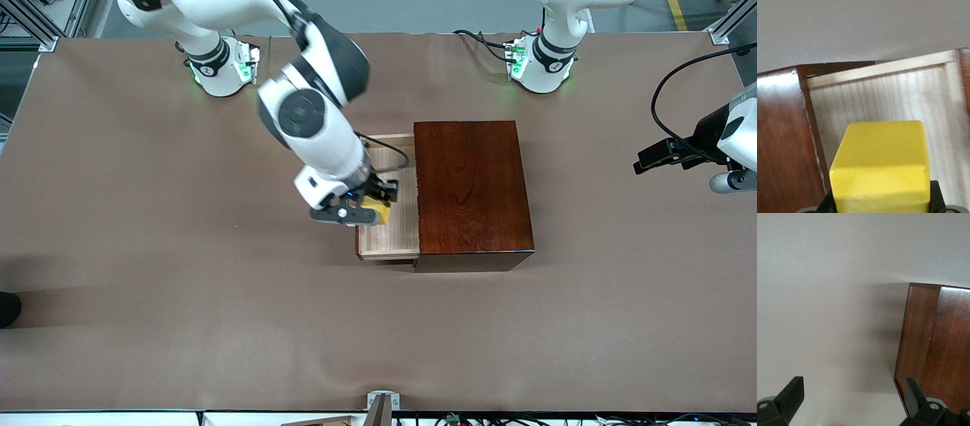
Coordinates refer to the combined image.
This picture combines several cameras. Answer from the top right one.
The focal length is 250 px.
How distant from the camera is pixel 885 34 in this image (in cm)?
39.3

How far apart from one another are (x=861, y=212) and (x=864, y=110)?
0.126 m

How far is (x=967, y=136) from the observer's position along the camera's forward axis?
212 millimetres

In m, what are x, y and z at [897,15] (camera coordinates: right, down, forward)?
(0.054, -0.143, 0.380)

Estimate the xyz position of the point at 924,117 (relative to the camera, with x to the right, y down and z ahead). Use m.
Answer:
(0.060, 0.011, 0.236)

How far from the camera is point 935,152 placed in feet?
0.788

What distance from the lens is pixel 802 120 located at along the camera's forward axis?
0.709 ft

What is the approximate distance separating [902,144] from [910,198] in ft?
0.099

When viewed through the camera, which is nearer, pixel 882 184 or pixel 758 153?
pixel 882 184

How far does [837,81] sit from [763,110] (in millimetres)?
68

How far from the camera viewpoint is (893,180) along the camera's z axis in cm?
12.5

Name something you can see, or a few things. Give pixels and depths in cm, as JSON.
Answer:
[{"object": "yellow block", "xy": [881, 178], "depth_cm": 12.6}, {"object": "drawer floor", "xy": [907, 102], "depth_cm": 23.8}]

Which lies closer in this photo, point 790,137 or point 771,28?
point 790,137

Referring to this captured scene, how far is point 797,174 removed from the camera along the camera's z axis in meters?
0.226

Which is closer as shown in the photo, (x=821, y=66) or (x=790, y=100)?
(x=790, y=100)

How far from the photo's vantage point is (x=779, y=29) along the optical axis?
0.459 metres

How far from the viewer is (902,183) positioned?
0.408 ft

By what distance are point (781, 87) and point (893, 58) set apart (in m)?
0.220
